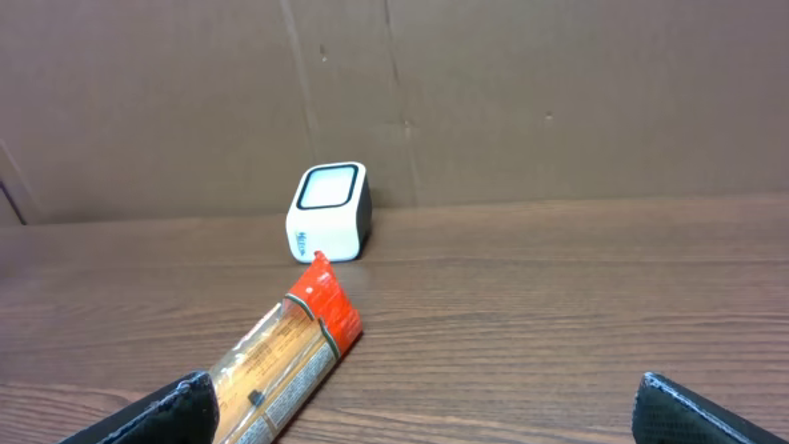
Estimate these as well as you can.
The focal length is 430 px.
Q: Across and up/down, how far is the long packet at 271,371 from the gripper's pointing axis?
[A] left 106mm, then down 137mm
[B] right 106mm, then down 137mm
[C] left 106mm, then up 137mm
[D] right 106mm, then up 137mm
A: [A]
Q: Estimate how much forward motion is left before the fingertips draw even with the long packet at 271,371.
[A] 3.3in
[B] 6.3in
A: [B]
